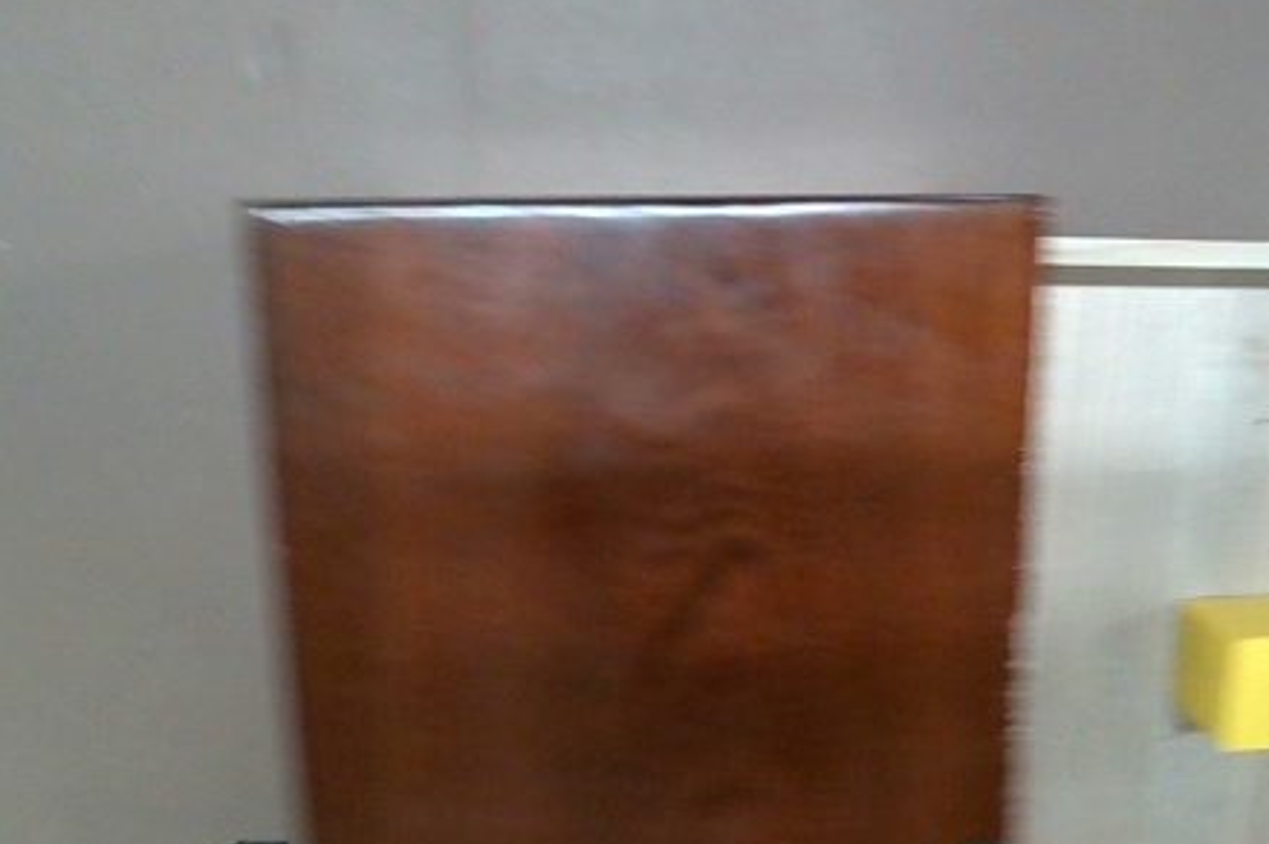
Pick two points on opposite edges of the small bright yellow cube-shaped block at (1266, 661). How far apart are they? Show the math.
Real size ≈ 6.4 cm
Opposite edges: (1266, 596), (1266, 747)
Size in pixels = 747 - 596 = 151 px
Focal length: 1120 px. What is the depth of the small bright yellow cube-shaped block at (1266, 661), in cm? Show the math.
Distance from the camera = focal length · real size / size in pixels = 1120 · 6.4 / 151 = 47.5 cm
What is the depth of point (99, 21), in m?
0.536
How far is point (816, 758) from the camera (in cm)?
39.5
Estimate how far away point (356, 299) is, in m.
0.359
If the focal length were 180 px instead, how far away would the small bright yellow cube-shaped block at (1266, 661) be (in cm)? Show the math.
Distance from the camera = focal length · real size / size in pixels = 180 · 6.4 / 151 = 7.6 cm
